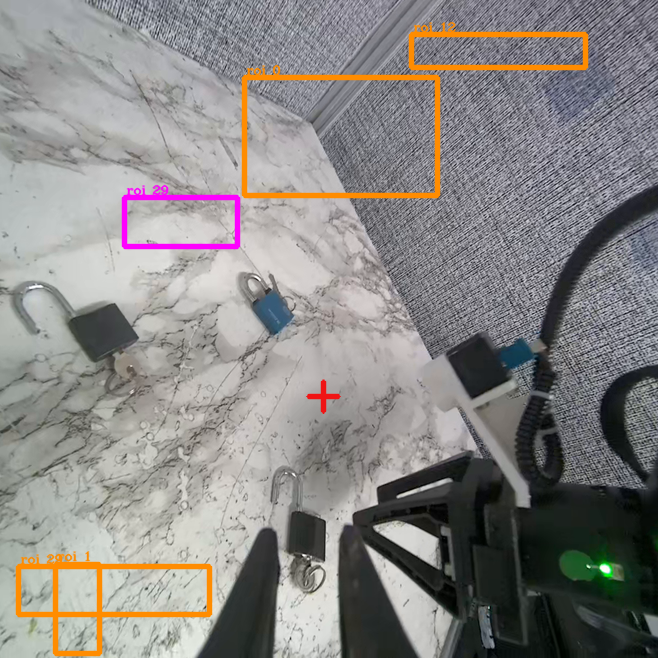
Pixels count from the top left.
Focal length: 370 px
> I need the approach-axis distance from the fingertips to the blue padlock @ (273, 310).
~278 millimeters
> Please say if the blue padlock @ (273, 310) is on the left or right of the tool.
Left
